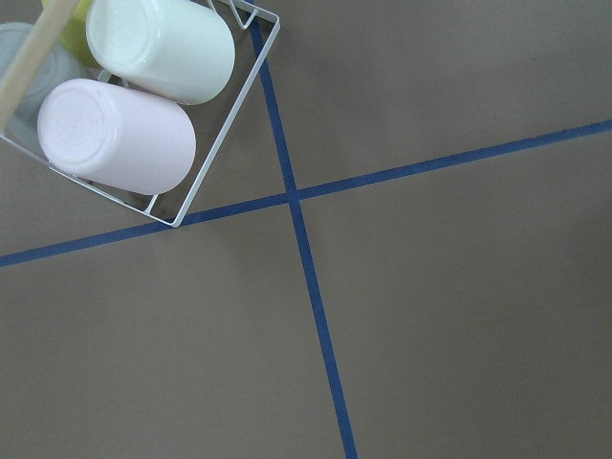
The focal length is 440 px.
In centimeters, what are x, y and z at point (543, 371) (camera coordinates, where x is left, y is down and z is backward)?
(-20.7, 12.2, -38.8)

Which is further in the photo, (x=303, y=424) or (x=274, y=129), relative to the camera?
(x=274, y=129)

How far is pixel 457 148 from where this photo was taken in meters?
0.42

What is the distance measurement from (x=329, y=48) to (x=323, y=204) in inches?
6.13

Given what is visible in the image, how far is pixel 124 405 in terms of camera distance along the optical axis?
1.282ft

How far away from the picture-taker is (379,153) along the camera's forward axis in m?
0.42

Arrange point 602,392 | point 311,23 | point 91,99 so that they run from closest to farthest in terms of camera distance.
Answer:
point 91,99 < point 602,392 < point 311,23

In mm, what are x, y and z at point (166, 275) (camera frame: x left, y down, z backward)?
(128, 40, -407)

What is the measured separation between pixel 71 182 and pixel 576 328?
1.579ft

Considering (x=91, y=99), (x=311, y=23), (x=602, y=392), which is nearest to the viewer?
(x=91, y=99)

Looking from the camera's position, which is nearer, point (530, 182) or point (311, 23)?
point (530, 182)

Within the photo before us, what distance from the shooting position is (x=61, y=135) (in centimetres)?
26.2

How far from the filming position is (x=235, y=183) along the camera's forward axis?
1.371 ft

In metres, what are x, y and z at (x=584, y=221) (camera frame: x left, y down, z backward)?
(-0.255, -0.010, -0.406)

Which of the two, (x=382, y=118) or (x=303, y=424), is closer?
(x=303, y=424)

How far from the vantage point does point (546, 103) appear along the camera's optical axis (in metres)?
0.42

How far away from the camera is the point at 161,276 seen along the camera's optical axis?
407 mm

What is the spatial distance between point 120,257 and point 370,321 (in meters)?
0.23

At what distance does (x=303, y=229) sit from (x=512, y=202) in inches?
7.64

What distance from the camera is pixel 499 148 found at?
41.8 centimetres

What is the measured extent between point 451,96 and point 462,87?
0.01m

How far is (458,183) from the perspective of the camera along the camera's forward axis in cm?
41.4

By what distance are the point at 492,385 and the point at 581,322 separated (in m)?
0.10
